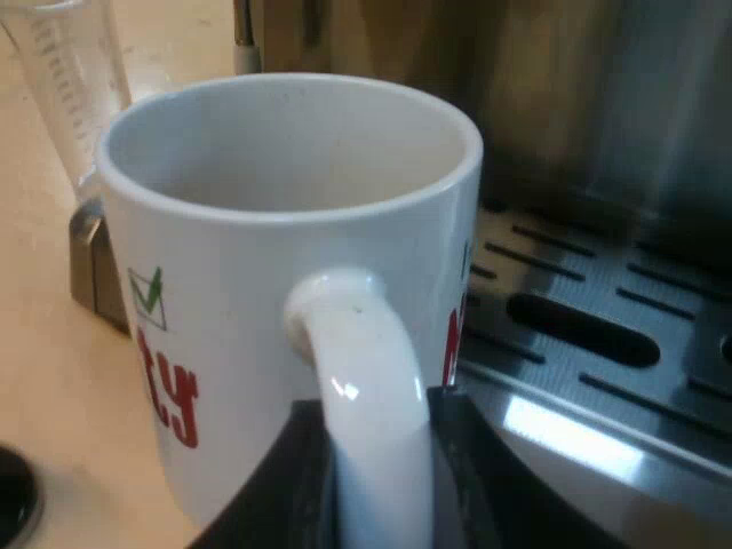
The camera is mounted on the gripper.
**Give the depth of the mug located at [263, 263] relative to the camera.**
12.3 centimetres.

**More than 50 centimetres between the camera and the small metal block located at [92, 269]? Reply YES or NO.**
NO.

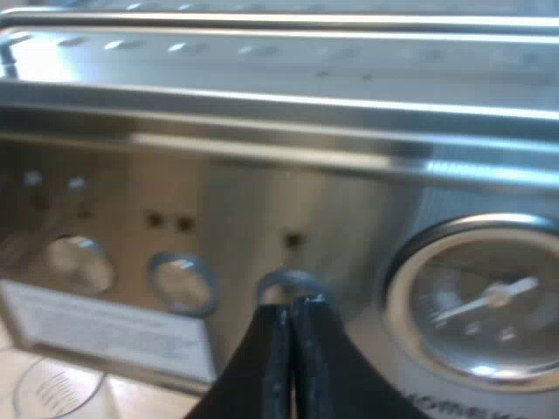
**Give the depth of the pressure gauge located at [489, 302] relative to the camera.**
11.3 centimetres.

**More than 25 centimetres between the camera and the espresso machine located at [262, 147]? Reply YES or NO.**
NO.

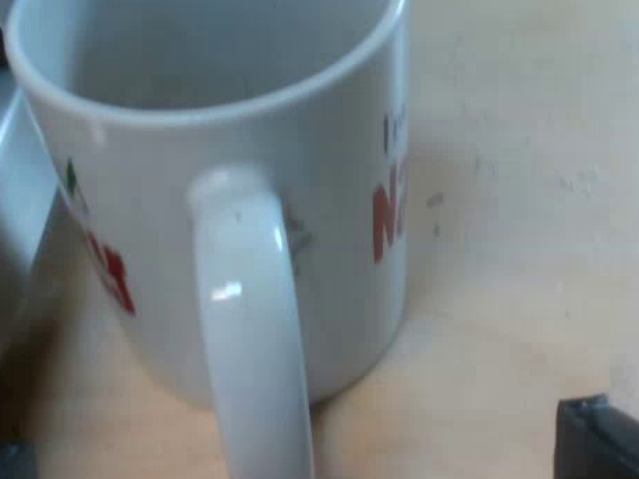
**Give the depth of the wooden table located at [554, 151] relative to the camera.**
27.9 centimetres.

**More than 9 centimetres between the camera and the mug located at [345, 192]? Reply YES or NO.**
YES.

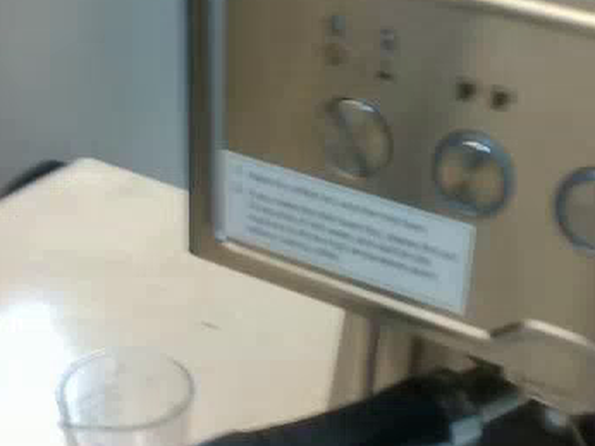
**Give the depth of the spot at pixel [104, 274] relative to the camera.**
69.1 centimetres.

**More than 20 centimetres between the camera and the spot at pixel [196, 128]? Reply YES or NO.**
YES.

